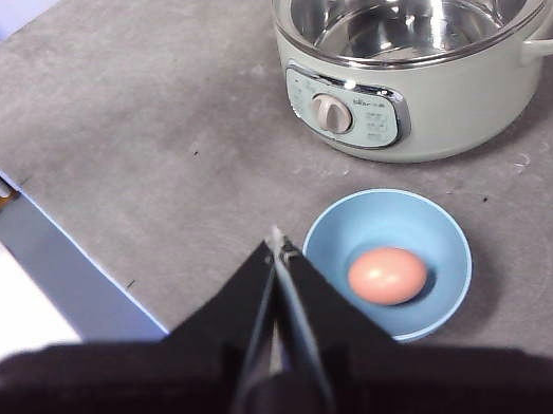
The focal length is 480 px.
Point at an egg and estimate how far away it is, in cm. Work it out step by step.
Position in the image: (387, 276)
Endpoints: (348, 276), (426, 276)
Span in the image = 426 - 348 = 78 px
Real span ~ 5.9 cm
Distance = focal length * real span / span in the image = 480 * 5.9 / 78 = 36.3 cm
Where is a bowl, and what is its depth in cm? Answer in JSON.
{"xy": [366, 221], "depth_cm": 40.0}
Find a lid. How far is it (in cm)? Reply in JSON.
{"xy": [351, 12], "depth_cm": 50.6}
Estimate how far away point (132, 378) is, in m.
0.053
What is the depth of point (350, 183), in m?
0.463
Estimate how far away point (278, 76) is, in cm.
58.5
